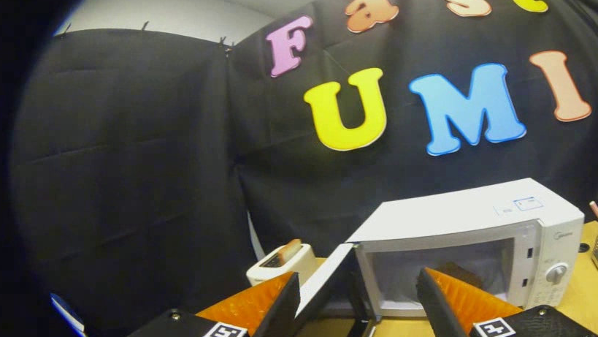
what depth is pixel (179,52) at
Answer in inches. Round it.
37

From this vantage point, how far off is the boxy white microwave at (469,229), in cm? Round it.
26

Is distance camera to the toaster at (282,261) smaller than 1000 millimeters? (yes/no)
Yes.

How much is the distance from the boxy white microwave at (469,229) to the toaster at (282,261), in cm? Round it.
43

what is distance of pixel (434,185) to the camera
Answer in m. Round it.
0.66

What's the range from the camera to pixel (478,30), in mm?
501

